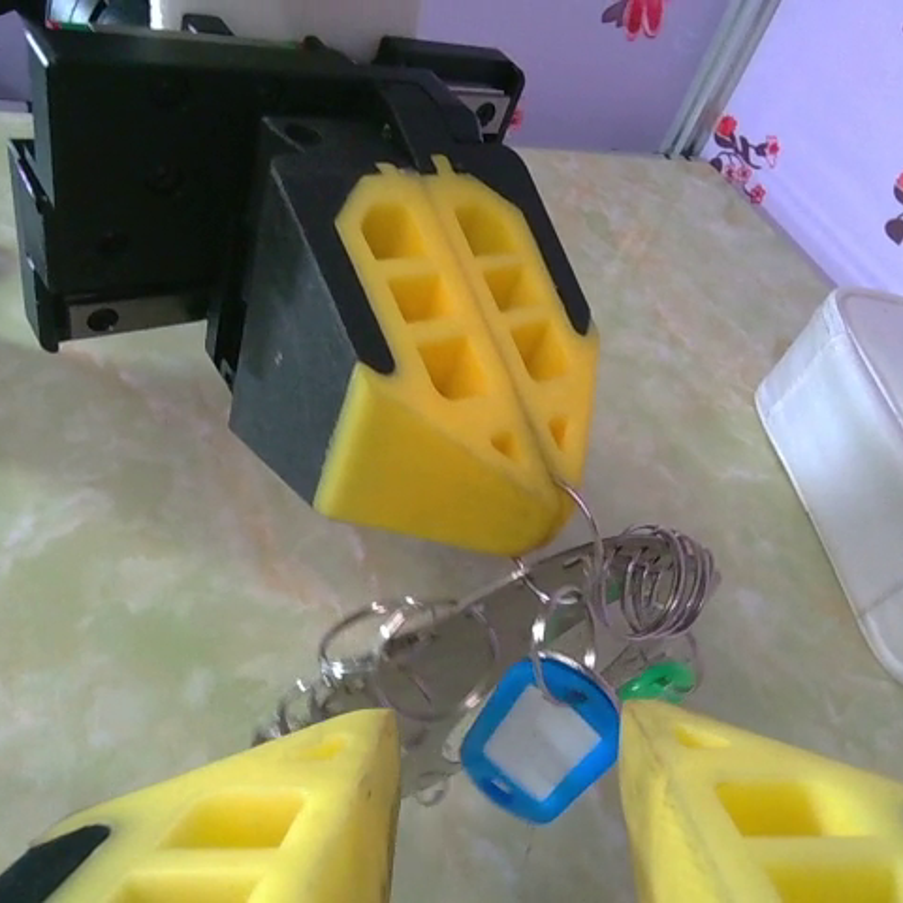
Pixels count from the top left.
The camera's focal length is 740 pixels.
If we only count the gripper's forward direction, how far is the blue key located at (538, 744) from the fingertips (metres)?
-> 0.018 metres.
